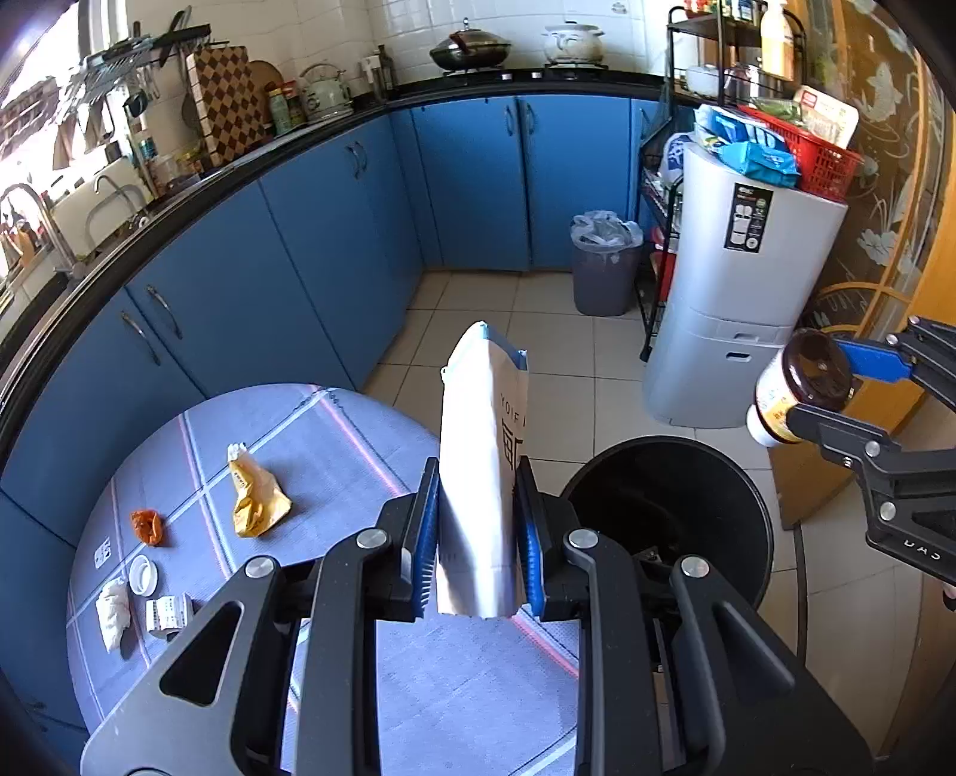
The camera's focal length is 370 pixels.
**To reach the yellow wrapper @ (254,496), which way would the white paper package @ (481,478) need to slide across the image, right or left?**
left

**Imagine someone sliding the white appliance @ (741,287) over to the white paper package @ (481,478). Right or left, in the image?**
left

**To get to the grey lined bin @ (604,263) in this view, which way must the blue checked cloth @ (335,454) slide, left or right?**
right

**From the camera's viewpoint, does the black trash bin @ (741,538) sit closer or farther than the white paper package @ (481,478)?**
farther

